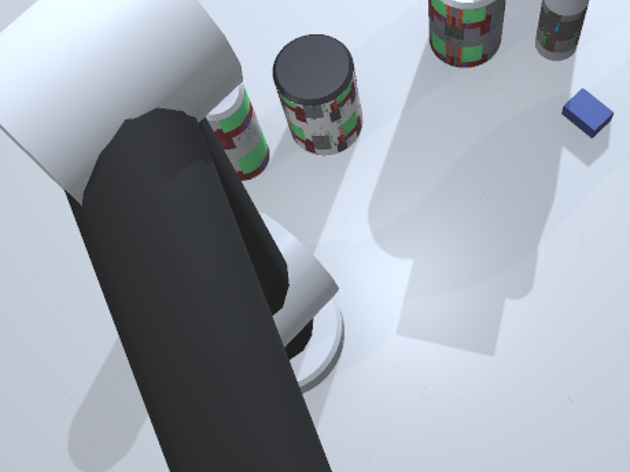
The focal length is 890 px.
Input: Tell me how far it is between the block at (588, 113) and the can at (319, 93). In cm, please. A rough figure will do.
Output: Roughly 27cm
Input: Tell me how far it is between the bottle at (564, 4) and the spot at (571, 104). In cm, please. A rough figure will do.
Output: Roughly 10cm
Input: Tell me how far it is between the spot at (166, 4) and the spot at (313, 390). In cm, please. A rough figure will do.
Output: Roughly 48cm
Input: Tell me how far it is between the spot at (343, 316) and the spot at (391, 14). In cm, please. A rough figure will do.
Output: Roughly 33cm
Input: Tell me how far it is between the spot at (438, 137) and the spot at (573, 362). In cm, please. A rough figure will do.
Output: Roughly 25cm
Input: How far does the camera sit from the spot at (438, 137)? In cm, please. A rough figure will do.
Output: Roughly 88cm
